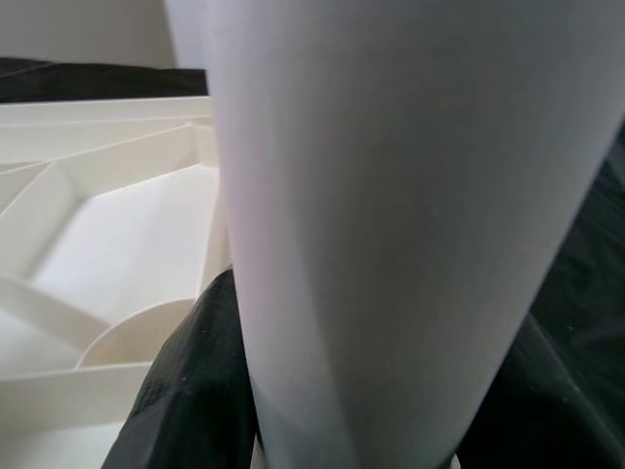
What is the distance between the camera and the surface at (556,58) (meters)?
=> 0.042m, roughly.
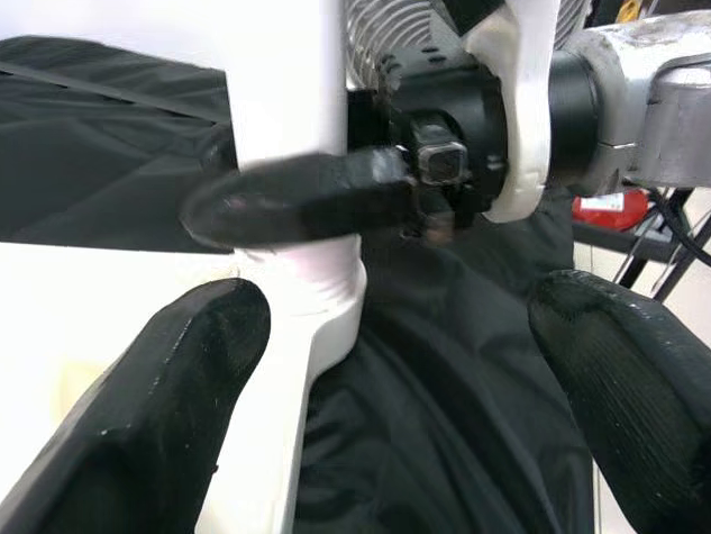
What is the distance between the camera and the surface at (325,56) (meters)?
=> 0.138m, roughly.
